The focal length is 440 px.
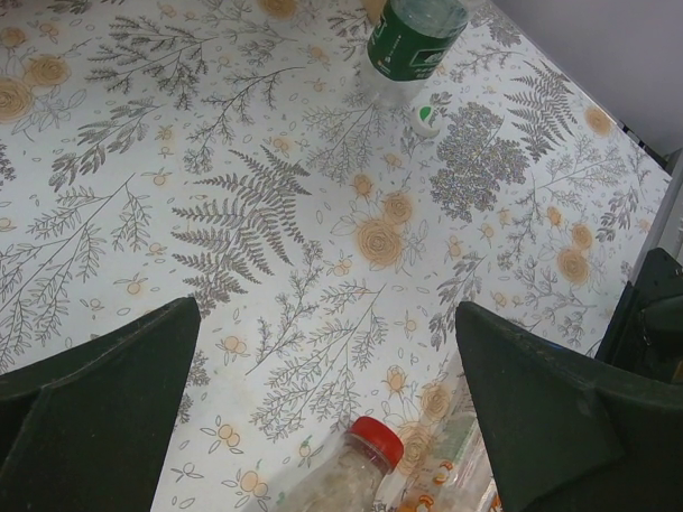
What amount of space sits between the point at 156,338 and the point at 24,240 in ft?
0.82

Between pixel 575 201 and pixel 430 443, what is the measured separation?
318 mm

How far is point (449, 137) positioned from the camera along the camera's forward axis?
1.502 ft

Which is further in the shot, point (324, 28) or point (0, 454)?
point (324, 28)

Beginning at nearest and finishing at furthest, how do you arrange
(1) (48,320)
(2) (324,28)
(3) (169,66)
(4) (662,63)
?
(1) (48,320)
(3) (169,66)
(2) (324,28)
(4) (662,63)

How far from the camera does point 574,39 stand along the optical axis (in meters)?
0.58

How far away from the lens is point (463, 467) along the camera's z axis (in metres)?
0.29

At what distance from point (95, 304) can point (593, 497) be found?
0.31m

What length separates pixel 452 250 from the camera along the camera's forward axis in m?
0.41

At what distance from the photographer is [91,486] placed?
8.4cm

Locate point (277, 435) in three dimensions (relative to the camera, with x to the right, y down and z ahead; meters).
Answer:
(-0.046, 0.128, 0.311)

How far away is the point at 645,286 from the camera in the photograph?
0.48m

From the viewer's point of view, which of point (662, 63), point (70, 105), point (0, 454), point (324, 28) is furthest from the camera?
point (662, 63)

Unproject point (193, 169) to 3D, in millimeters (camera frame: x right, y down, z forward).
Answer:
(-120, -70, 353)

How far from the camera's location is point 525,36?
0.56 meters

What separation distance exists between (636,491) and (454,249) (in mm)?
359

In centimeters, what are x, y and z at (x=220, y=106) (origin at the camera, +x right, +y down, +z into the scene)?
(-10.5, -13.0, 37.9)

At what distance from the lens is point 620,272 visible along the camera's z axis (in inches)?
18.96

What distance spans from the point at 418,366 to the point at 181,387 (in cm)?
26.3

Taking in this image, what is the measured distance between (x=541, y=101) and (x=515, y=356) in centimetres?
51.3

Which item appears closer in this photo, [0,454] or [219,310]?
[0,454]

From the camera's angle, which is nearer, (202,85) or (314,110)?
(202,85)

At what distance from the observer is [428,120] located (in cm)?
43.9
